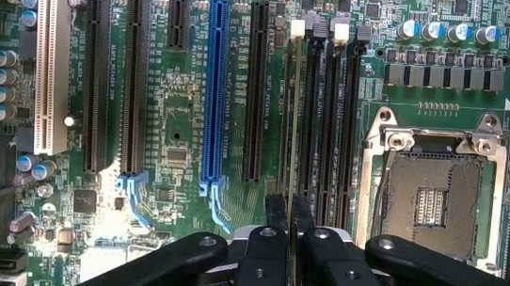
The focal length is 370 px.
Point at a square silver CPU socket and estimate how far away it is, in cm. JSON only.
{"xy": [435, 198], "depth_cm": 19.3}
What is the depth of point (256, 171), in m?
0.19
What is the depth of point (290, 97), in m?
0.19
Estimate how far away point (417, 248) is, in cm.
10.2
